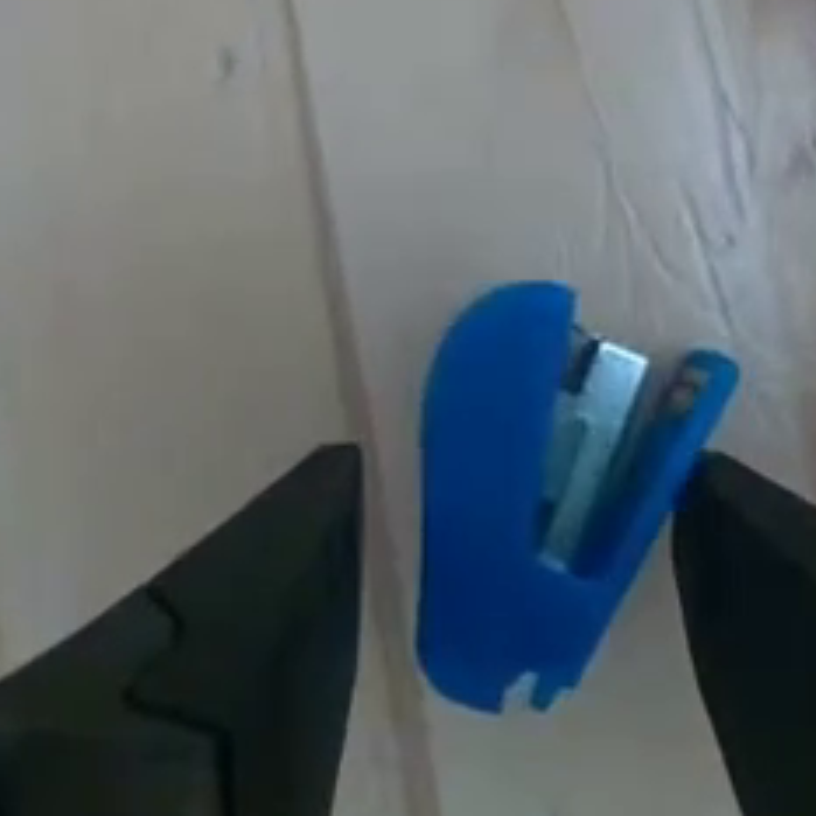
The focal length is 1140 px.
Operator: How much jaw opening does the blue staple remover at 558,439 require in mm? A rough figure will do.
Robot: Roughly 23 mm.
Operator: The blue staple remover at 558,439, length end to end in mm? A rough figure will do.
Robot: Roughly 34 mm.
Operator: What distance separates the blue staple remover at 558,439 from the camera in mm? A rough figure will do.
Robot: Roughly 104 mm.
